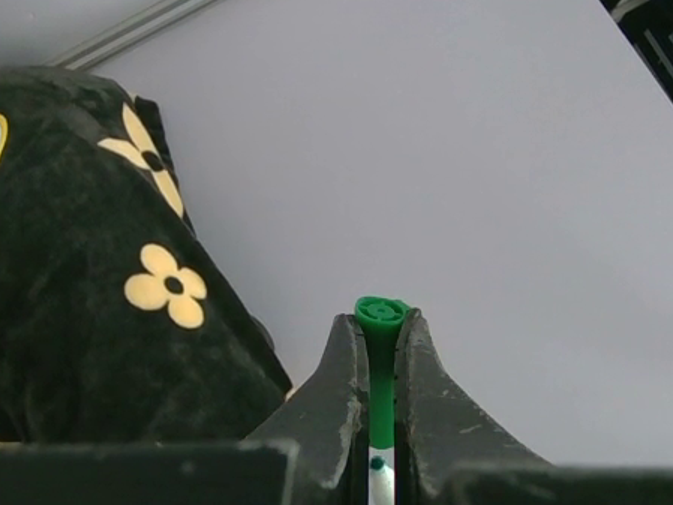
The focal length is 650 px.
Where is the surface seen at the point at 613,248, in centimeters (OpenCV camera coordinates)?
(38.5, -0.6, 87.1)

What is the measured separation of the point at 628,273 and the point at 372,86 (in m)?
0.449

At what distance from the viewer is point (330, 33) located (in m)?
0.954

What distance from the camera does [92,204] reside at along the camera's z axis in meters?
0.729

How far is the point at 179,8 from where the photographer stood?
3.143 ft

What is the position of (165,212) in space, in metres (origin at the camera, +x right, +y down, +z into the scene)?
(-0.205, -0.049, 0.800)

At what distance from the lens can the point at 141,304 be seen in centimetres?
72.1

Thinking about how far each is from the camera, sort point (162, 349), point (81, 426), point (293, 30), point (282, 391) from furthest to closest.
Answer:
point (293, 30), point (282, 391), point (162, 349), point (81, 426)

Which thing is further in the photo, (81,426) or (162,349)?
(162,349)

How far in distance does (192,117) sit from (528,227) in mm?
512

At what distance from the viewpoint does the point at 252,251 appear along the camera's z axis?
0.936m

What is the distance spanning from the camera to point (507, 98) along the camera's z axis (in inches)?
35.88

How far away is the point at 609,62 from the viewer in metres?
0.895

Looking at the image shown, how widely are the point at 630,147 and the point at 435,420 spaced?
0.901 meters

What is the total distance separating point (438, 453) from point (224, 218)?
2.917ft

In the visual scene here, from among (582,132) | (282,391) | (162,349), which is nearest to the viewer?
(162,349)

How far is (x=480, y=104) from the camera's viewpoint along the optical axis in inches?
36.06

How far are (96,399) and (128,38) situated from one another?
54.4cm

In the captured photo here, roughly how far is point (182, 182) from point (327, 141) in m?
0.220

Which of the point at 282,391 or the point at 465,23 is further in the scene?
the point at 465,23

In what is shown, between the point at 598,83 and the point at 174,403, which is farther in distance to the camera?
the point at 598,83

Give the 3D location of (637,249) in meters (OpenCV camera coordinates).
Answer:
(0.417, -0.004, 0.866)

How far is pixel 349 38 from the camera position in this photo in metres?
0.950
